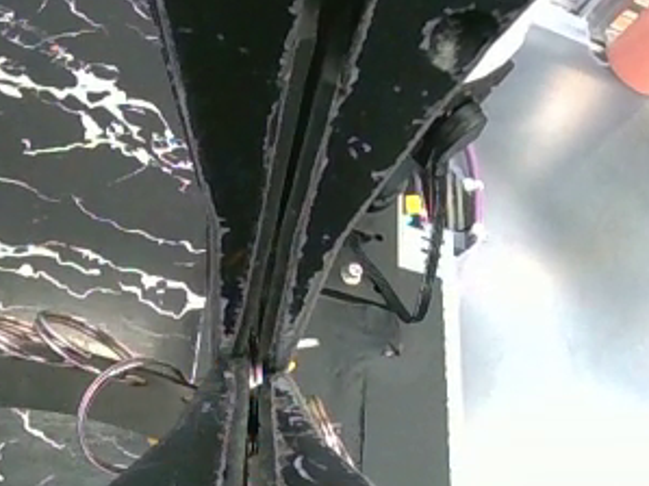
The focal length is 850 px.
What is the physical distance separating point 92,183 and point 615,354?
385mm

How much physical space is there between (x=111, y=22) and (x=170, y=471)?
52.9cm

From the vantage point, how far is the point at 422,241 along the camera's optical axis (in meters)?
0.593

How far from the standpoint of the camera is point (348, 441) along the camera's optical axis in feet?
1.581

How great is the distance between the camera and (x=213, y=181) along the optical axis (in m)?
0.114

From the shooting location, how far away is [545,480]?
0.532 m

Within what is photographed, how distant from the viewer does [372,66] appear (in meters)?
0.099

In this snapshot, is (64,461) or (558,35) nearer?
(64,461)

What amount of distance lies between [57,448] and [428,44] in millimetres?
367

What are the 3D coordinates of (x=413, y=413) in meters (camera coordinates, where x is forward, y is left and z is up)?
(0.510, -0.053, -0.103)

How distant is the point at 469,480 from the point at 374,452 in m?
0.066

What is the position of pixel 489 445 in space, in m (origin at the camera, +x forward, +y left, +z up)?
(0.527, -0.102, -0.126)

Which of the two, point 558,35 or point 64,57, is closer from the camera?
point 64,57

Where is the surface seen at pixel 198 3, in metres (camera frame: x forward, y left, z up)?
(0.091, 0.014, 0.026)

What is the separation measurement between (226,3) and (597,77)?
76.8cm

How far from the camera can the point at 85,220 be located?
0.486 m

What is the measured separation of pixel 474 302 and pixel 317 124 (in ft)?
1.611

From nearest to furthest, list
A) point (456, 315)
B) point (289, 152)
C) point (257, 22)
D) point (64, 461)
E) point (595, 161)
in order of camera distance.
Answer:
point (257, 22) → point (289, 152) → point (64, 461) → point (456, 315) → point (595, 161)

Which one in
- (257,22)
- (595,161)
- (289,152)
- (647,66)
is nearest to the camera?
(257,22)

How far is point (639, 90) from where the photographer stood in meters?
0.820

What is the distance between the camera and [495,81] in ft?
1.656

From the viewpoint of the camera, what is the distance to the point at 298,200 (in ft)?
0.384

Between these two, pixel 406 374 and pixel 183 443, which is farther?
pixel 406 374
